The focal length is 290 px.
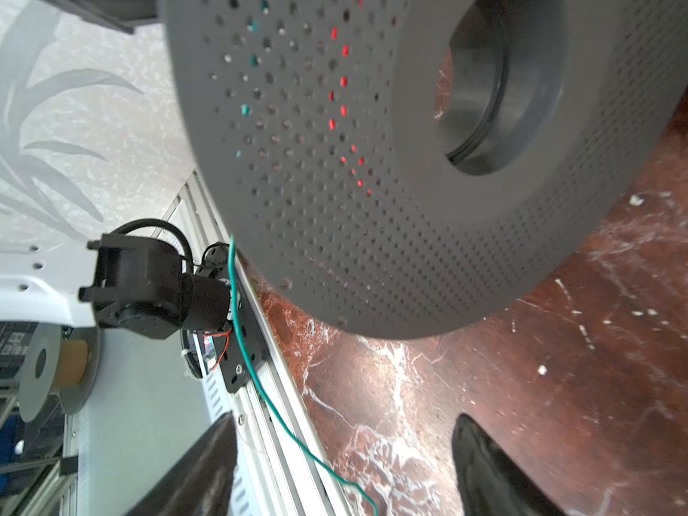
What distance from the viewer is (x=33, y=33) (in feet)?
1.22

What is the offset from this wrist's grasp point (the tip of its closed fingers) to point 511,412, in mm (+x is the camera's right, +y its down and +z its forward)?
(112, 44, 97)

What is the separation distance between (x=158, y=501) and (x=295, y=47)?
0.10 metres

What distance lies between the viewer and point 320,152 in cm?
7.9

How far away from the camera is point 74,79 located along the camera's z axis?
1.361ft

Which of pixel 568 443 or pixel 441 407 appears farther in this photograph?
pixel 441 407

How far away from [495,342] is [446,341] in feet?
0.11

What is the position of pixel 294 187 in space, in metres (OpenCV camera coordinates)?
(-0.014, -0.018, 0.082)

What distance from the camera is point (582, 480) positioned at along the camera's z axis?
165 millimetres

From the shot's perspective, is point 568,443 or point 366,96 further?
point 568,443

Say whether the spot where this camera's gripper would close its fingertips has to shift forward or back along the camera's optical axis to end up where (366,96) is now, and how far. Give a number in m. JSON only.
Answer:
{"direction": "back", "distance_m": 0.018}

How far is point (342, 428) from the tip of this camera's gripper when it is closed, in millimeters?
185

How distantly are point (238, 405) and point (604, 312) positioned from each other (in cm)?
34.4

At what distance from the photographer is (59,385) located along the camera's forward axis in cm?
55.7

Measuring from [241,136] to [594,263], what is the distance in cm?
22.1

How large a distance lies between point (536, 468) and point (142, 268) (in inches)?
13.46

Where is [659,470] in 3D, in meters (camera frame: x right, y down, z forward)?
(0.163, 0.102, 0.151)

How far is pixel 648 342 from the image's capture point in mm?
165

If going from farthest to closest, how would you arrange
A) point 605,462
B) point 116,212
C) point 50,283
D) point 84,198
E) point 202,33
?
point 116,212 → point 84,198 → point 50,283 → point 605,462 → point 202,33

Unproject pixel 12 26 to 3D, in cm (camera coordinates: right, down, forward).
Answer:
(-41.6, -27.3, 36.1)

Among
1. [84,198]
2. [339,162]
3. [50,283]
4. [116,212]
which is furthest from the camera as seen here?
[116,212]

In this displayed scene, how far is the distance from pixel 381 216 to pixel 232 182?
0.05 meters

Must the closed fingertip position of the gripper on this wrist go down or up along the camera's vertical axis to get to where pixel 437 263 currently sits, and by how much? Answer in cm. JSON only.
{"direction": "up", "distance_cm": 4.9}

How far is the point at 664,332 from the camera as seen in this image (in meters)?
0.16

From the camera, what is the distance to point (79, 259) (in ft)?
0.84

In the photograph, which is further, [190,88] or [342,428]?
[342,428]

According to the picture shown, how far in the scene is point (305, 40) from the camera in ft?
0.22
